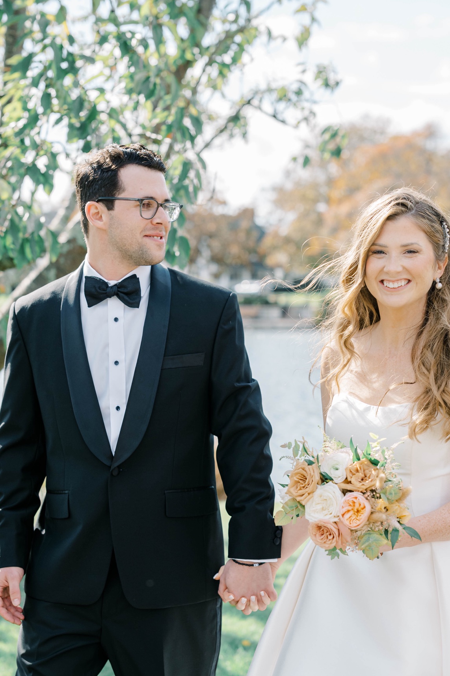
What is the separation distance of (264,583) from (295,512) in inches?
11.0

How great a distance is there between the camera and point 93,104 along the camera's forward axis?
4.43m

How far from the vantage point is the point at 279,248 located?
47.6 meters

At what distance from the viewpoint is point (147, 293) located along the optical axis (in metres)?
2.64

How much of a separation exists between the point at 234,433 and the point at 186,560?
1.41 ft

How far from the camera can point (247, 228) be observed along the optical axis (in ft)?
167

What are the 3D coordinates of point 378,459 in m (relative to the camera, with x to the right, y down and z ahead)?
(0.46, 0.37, 2.32)

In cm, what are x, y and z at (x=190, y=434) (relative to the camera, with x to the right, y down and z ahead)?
(-11, 31, 251)

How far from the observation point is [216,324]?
8.45 feet

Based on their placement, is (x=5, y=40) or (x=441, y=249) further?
(x=5, y=40)

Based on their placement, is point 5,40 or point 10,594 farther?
point 5,40

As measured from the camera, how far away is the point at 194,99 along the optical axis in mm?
6298

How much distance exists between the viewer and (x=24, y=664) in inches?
95.4

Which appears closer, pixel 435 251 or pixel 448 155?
pixel 435 251

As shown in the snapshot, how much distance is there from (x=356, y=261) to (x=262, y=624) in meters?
3.06

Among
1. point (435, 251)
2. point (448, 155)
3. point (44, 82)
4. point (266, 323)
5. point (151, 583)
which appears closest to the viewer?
point (151, 583)

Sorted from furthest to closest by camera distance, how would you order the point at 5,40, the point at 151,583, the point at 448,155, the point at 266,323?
1. the point at 266,323
2. the point at 448,155
3. the point at 5,40
4. the point at 151,583

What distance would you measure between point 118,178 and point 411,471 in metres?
1.40

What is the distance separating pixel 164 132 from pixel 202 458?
9.12 feet

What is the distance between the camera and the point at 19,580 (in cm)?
255

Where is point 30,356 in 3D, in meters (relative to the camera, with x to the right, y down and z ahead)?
(-0.65, 0.06, 2.61)

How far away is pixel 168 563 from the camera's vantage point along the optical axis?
2433 millimetres

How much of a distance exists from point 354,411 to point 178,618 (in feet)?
3.10
